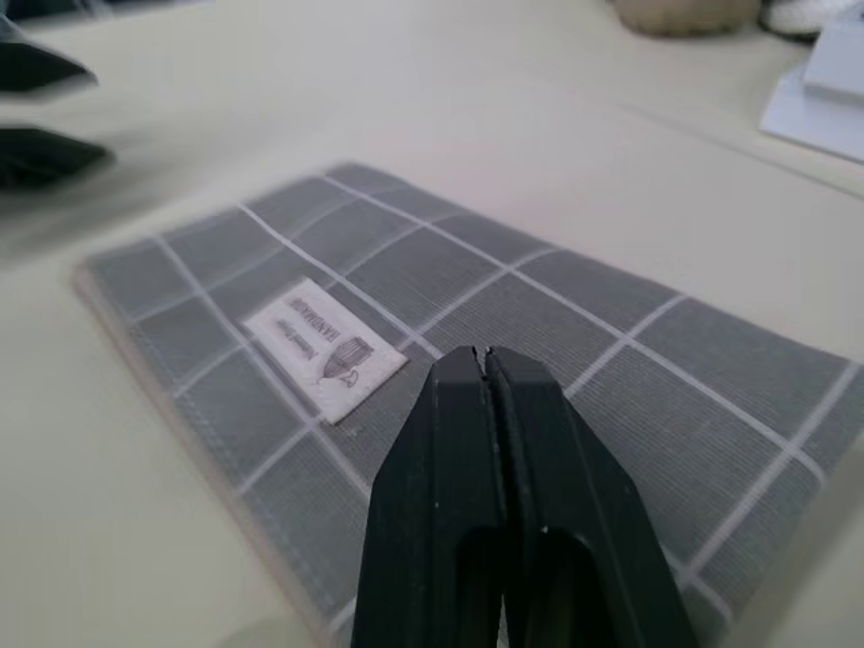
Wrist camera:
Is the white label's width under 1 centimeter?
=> No.
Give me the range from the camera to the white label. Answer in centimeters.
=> It's about 13.7 centimeters away.
